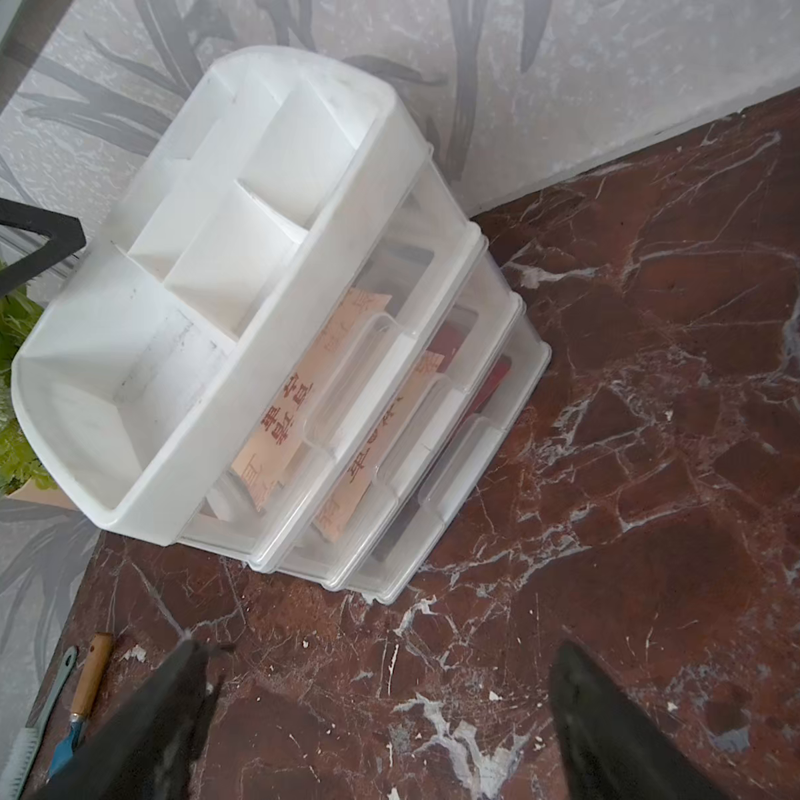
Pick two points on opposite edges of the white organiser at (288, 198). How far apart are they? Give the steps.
Actual span ≈ 22.2 cm
Edge pixels: (162, 544), (427, 146)
Apparent span = √((427 − 162)² + (544 − 146)²) = 478 px
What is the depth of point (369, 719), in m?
0.33
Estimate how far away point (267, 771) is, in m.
0.37
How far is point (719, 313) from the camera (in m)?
0.30
